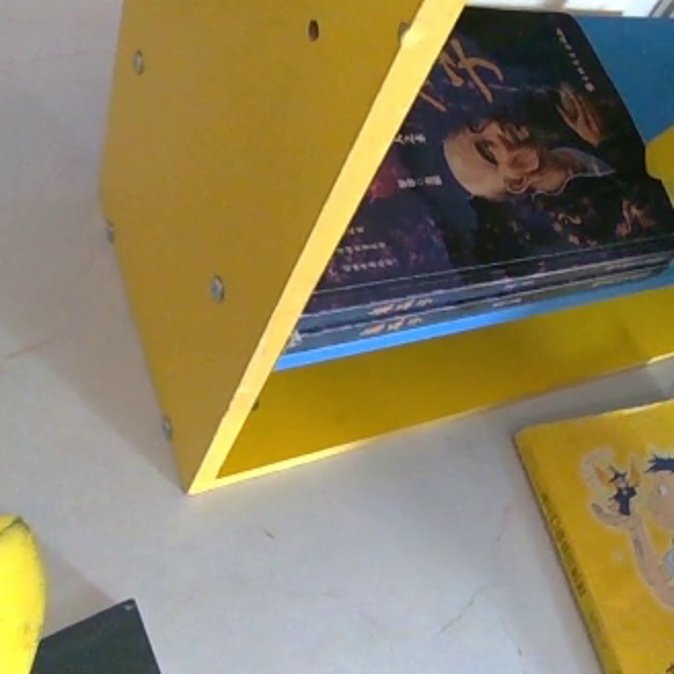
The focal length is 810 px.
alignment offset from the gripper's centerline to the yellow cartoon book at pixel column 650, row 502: 15.7 cm to the right; 27.2 cm down.
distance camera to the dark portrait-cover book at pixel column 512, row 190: 36.1 cm.
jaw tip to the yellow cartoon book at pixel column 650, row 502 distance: 43.8 cm.
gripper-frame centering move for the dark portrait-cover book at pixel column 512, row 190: 5.4 cm to the right; 5.8 cm down.
